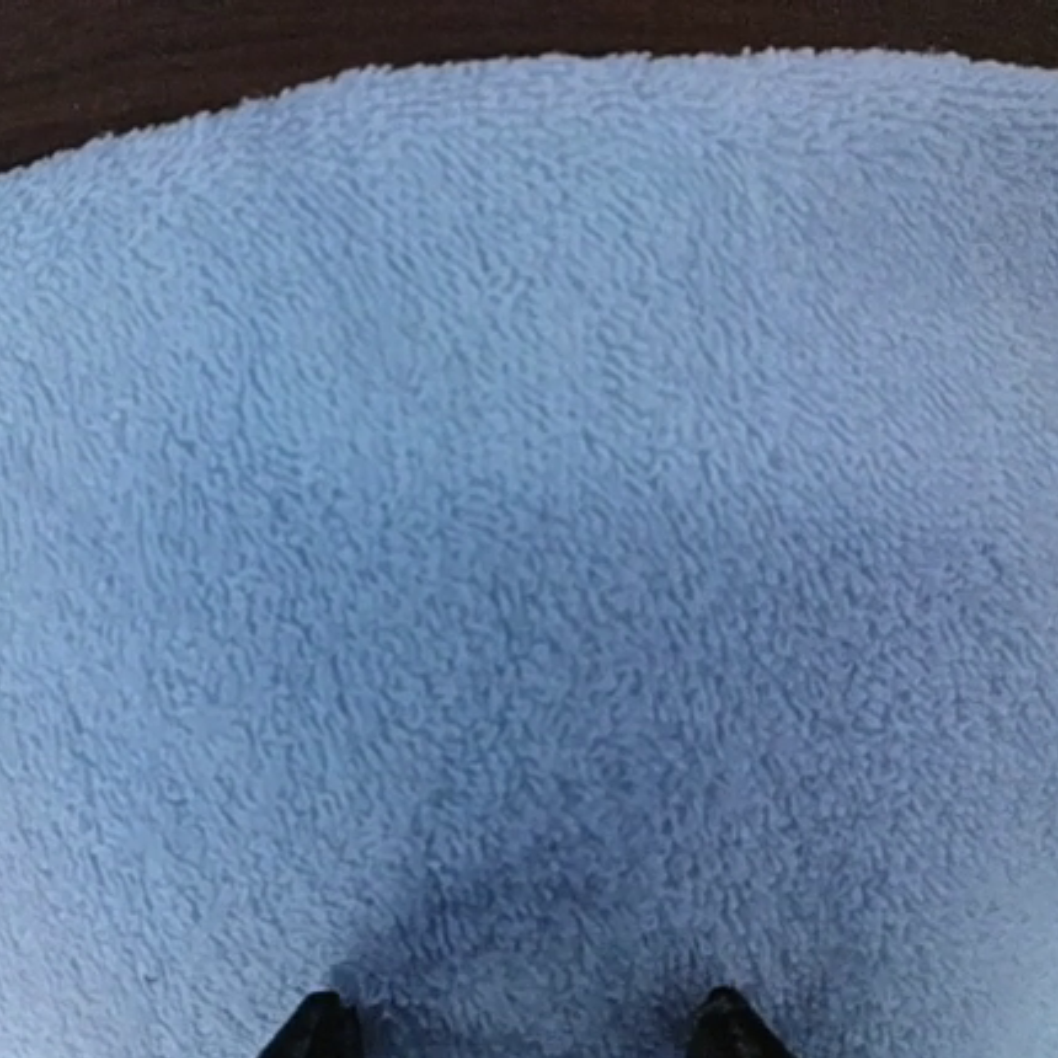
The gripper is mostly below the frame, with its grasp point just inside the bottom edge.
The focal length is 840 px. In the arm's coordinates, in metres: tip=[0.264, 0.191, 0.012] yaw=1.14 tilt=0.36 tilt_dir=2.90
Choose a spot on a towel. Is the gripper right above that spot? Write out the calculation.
Towel: pixel (522, 554)
Spot straight below the gripper: (522, 1032)
Offset right in the picture ≈ 0.002 m
Offset up in the picture ≈ 0.058 m
Picture right, in the arm's axes = (cos(yaw), sin(yaw)) = (cos(1.14), sin(1.14)) = (0.418, 0.909)
Picture up, in the arm's axes = (-sin(yaw), cos(yaw)) = (-0.909, 0.418)
Move = offset right × picture right + offset up × picture up = 0.002 × (0.418, 0.909) + 0.058 × (-0.909, 0.418) = (-0.052, 0.026) m
Target = tip + move = (0.264, 0.191) + (-0.052, 0.026) = (0.212, 0.217) m
Distance to move = √((-0.052)² + 0.026²) = 0.058 m
Lined up (within 0.02 m)? 0.058 ≥ 0.02, so no
